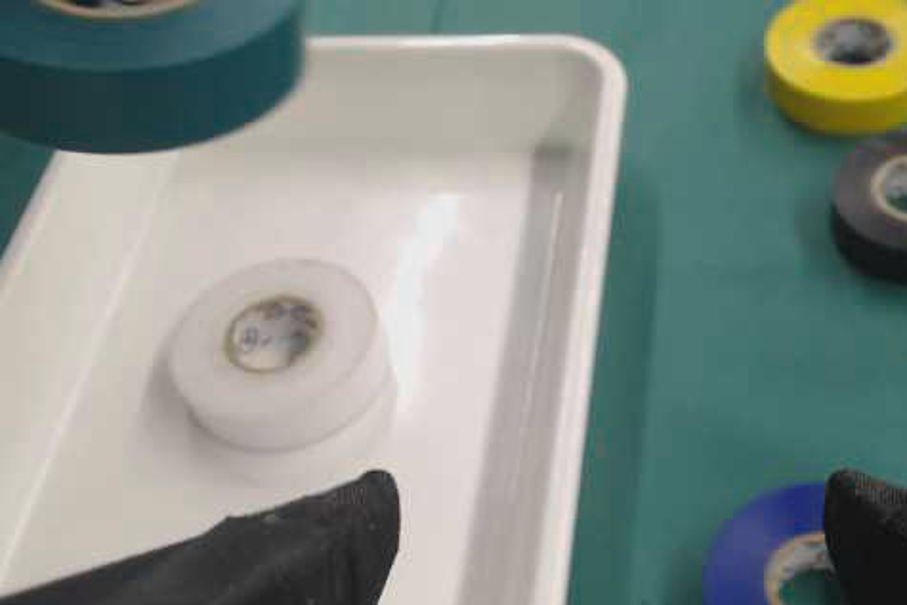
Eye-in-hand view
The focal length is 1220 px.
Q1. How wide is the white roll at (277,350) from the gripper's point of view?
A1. 2.9 inches

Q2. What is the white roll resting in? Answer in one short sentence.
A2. The white roll is resting in a white tray.

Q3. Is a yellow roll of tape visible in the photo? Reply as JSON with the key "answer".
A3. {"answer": "yes"}

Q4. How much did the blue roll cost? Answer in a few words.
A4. Can't tell from the photo.

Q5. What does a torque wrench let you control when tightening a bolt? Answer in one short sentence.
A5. It lets you control how much torque is applied to the bolt.

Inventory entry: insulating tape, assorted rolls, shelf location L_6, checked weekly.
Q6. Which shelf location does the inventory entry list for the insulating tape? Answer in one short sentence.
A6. The entry lists shelf location L_6.

